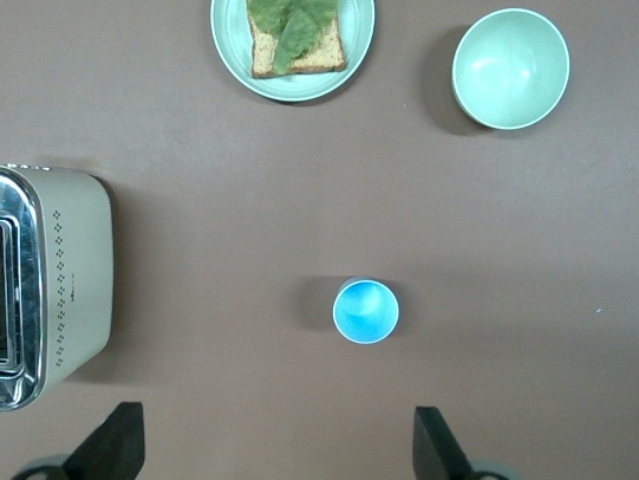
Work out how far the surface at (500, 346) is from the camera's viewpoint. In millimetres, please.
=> 631 millimetres
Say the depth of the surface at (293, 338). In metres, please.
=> 0.627 metres
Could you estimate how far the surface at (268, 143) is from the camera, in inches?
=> 23.7 inches
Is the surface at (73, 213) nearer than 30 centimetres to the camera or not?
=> no
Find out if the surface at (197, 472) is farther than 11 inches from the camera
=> yes
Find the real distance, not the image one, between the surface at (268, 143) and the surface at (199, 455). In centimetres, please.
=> 45.2 centimetres
